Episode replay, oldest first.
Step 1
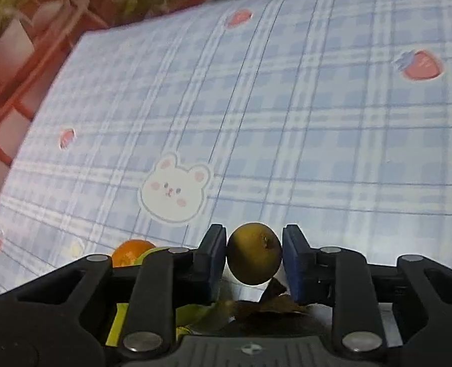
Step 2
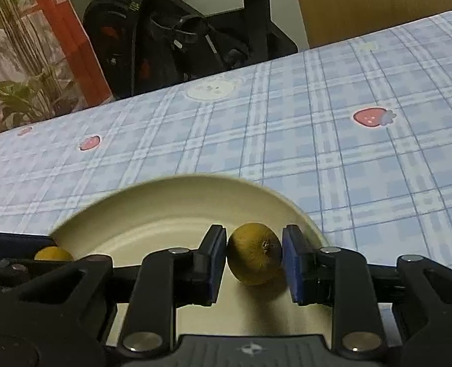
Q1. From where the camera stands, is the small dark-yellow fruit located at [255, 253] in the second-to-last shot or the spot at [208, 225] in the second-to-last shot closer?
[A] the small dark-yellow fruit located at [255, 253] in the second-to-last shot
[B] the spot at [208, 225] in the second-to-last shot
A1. A

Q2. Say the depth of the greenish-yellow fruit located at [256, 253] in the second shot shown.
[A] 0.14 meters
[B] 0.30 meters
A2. A

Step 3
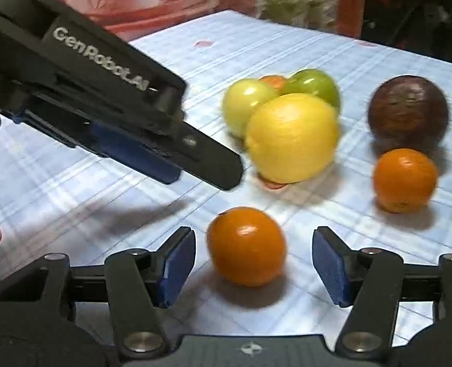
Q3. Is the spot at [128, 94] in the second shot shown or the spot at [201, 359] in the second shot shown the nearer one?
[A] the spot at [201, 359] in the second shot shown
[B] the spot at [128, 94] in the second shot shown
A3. A

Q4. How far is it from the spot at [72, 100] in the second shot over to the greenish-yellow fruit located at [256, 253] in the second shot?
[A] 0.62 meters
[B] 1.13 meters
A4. B

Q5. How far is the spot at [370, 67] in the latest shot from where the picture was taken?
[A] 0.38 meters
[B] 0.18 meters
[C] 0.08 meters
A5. A

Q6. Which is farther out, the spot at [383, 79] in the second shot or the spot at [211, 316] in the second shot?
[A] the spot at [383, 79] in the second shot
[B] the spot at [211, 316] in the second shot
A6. A

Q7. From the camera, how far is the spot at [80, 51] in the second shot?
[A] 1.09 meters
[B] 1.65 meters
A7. A

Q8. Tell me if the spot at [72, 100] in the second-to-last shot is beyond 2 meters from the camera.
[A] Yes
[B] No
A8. B

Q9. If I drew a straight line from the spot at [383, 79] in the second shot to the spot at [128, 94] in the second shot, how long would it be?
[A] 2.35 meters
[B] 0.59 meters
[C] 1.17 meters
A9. C

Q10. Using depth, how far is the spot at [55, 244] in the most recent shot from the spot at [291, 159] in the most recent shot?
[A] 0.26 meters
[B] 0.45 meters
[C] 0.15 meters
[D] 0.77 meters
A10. C

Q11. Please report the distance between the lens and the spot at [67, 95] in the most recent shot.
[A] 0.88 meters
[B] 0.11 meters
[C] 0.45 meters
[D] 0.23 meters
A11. B

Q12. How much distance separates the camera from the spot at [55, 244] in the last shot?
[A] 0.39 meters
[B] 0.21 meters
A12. B

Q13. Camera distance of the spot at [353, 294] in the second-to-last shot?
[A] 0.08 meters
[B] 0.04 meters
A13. A

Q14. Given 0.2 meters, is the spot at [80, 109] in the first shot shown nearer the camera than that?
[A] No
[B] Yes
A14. A

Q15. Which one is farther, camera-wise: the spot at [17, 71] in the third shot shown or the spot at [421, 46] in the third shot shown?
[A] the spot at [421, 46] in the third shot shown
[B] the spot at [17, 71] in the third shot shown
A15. A

